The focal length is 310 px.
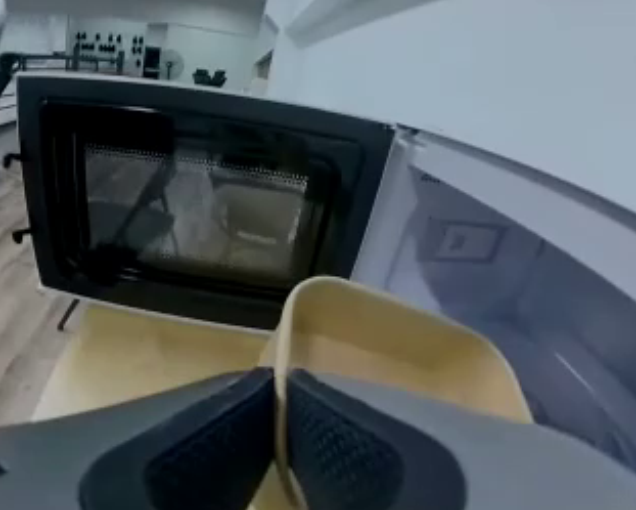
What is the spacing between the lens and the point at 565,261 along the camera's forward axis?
35.9cm

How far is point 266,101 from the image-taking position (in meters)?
0.23

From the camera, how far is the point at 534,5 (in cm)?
40.8

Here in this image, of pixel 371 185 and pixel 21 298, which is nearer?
pixel 371 185

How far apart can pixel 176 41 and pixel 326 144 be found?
15.803 ft

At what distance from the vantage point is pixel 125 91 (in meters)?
0.20

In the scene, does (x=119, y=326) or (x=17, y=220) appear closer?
(x=119, y=326)

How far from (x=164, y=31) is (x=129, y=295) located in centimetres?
488.7

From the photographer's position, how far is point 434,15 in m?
0.69

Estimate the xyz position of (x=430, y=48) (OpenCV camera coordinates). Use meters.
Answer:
(0.323, -0.553, 0.721)

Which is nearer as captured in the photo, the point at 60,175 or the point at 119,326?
the point at 60,175

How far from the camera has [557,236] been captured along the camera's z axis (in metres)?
0.14

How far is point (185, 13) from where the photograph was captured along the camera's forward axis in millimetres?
3305

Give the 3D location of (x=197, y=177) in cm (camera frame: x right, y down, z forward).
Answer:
(-11.1, -7.1, 26.4)

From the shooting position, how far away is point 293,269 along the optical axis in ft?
1.07

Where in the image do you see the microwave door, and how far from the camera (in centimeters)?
(205, 205), 28.0 centimeters

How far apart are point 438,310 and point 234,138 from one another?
30.6 centimetres

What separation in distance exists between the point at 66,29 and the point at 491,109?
218.19 inches
